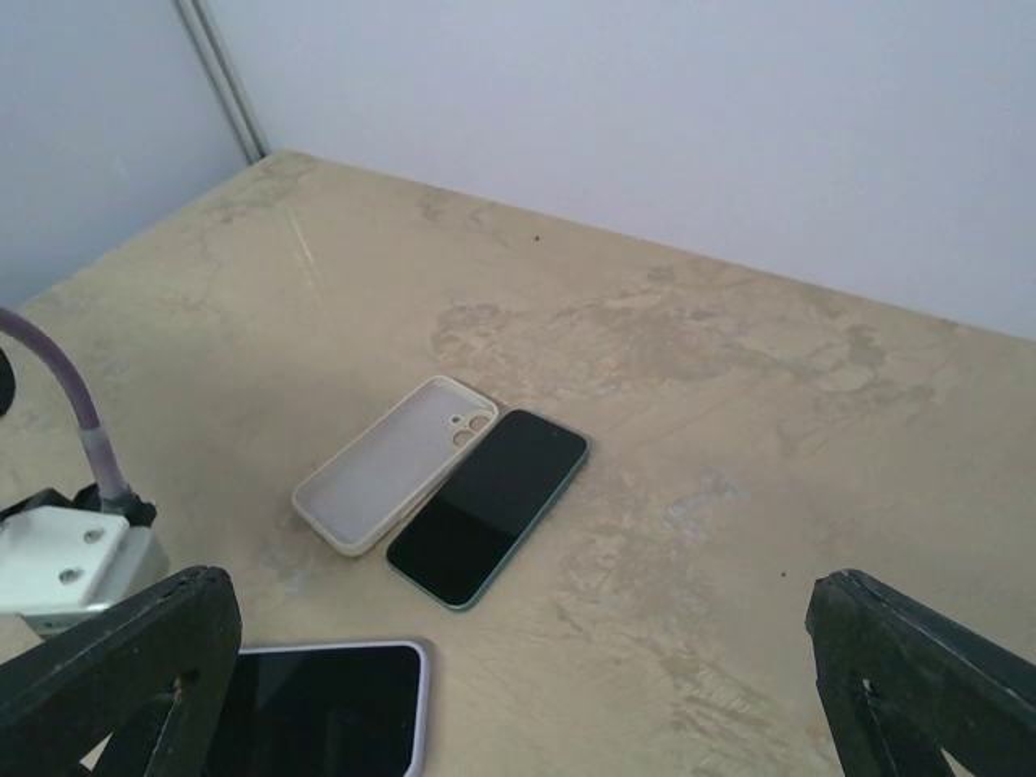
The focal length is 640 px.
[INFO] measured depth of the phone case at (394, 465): 18.2 inches.
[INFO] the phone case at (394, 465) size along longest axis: 6.1 inches.
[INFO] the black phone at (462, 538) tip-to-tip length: 5.7 inches.
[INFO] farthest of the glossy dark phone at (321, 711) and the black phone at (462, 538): The black phone.
